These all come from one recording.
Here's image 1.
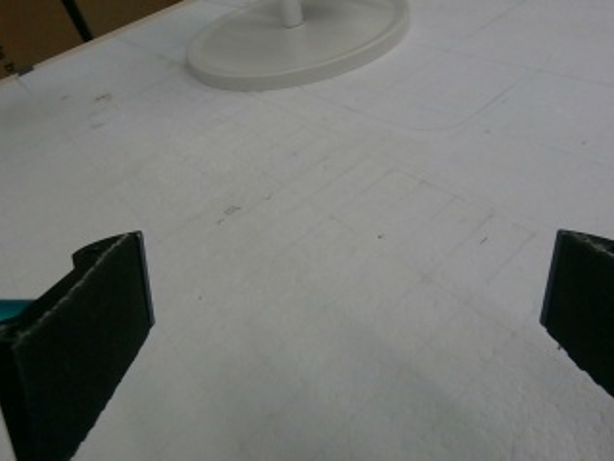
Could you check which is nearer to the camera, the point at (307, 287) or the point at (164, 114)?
The point at (307, 287) is the nearer one.
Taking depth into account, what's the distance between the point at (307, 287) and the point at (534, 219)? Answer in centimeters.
Close to 10.3 cm.
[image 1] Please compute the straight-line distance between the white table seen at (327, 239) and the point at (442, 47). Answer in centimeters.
It's about 21.0 cm.
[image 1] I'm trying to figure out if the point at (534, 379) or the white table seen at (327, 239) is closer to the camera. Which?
The point at (534, 379), by the look of it.
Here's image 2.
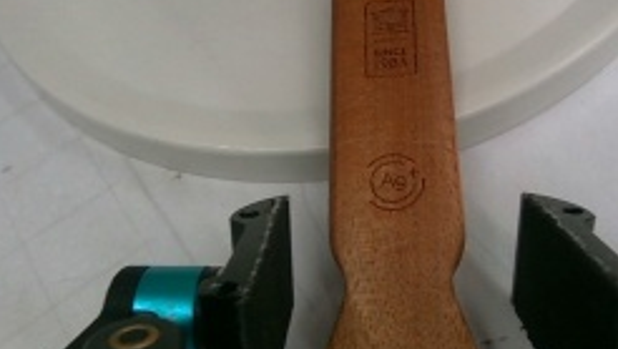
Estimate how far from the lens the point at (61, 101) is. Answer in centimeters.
The camera is 13.8 cm from the point at (61, 101).
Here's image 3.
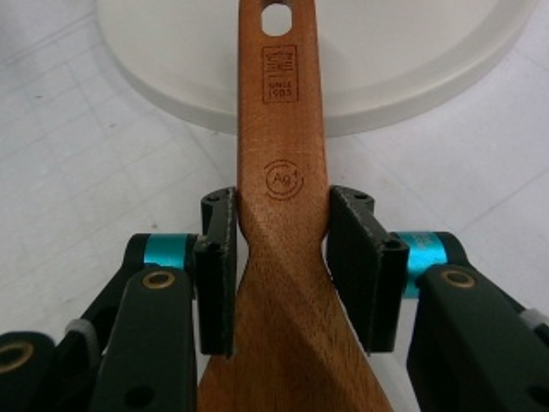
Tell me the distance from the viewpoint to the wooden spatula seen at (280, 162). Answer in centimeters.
Estimated at 9.2 cm.
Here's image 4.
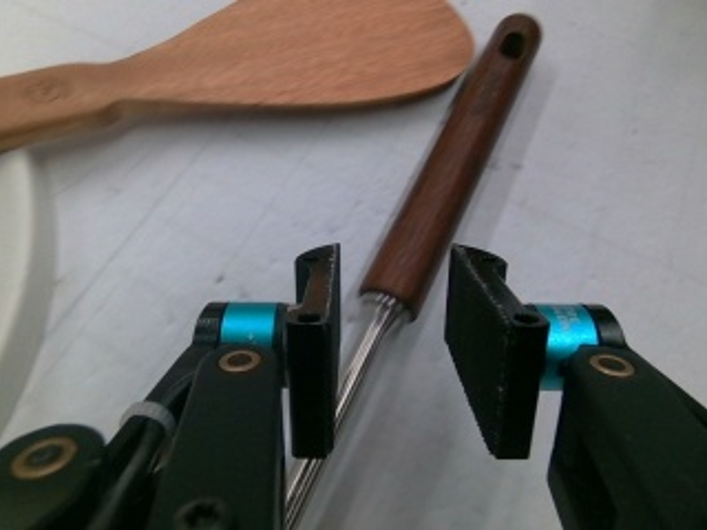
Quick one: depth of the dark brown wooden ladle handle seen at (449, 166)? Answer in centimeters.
Roughly 14.4 cm from the viewpoint.
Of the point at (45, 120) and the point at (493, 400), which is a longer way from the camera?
The point at (45, 120) is more distant.
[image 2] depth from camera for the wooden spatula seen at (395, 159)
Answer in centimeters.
That's 10.2 cm.
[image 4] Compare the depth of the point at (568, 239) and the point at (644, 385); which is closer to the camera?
The point at (644, 385) is nearer.
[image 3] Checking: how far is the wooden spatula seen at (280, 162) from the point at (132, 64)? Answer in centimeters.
Just about 10.3 cm.
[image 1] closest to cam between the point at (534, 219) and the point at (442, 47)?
Closer: the point at (534, 219)
